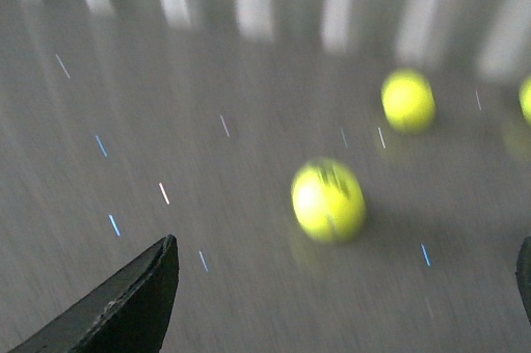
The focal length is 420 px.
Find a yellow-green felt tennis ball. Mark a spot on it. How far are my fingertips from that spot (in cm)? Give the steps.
Where the fingertips would meet: at (342, 254), depth ≈ 10.2 cm
Yellow-green felt tennis ball: at (328, 199), depth ≈ 37.5 cm
Forward = object depth - fingertip depth = 37.5 - 10.2 = 27.3 cm
Right of the fingertips ≈ 1.2 cm
Down from the fingertips ≈ 0.8 cm
Distance = sqrt(forward^2 + right^2 + down^2) = sqrt(27.3^2 + 1.2^2 + 0.8^2) = 27.3 cm
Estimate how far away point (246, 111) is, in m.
0.560
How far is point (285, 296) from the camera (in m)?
0.356
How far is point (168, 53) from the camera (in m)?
0.666
